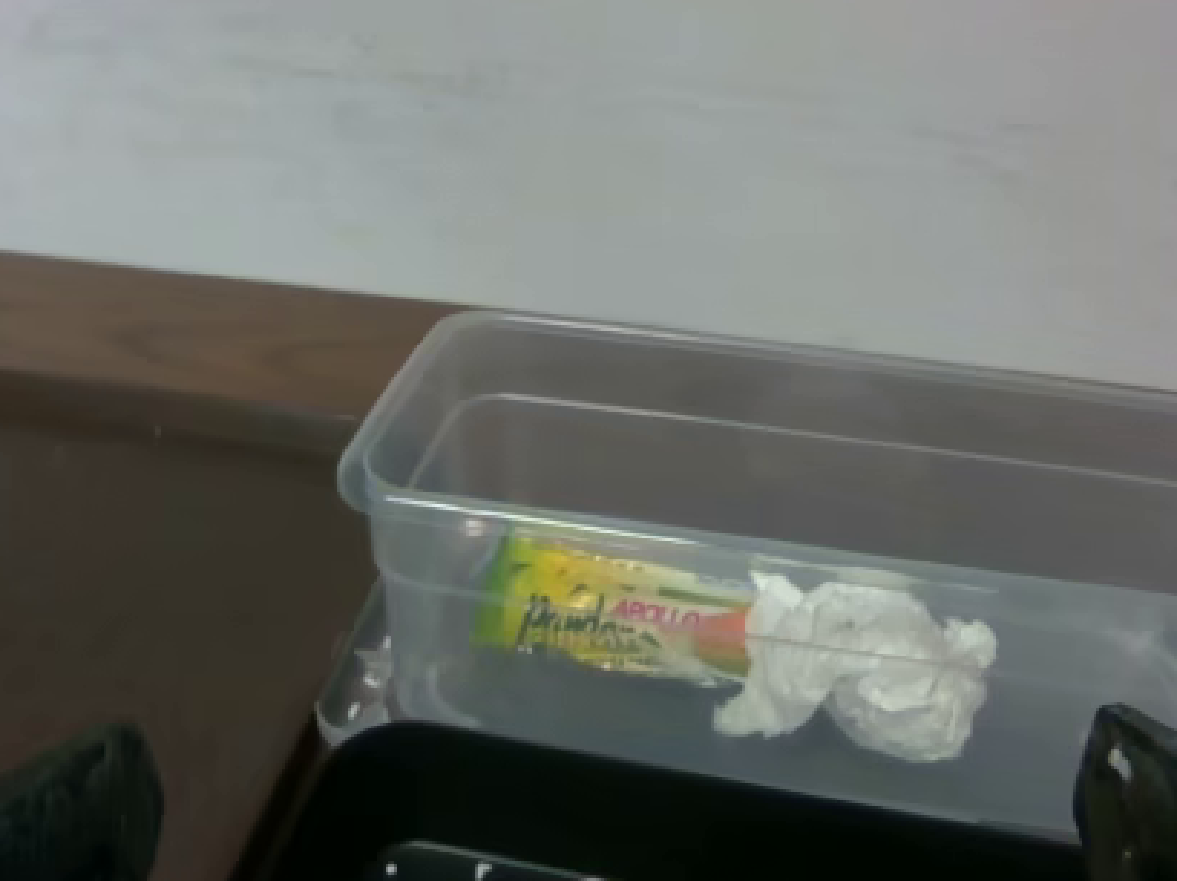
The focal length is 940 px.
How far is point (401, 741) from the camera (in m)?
0.259
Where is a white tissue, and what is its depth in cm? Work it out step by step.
Pixel: (853, 654)
Edges: (749, 654), (983, 685)
Size in the image = √((983 - 749)² + (685 - 654)²) = 236 px
Real size ≈ 6.5 cm
Depth = focal length · real size / size in the image = 940 · 6.5 / 236 = 25.9 cm
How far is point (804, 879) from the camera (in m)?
0.257
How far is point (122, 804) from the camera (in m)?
0.091
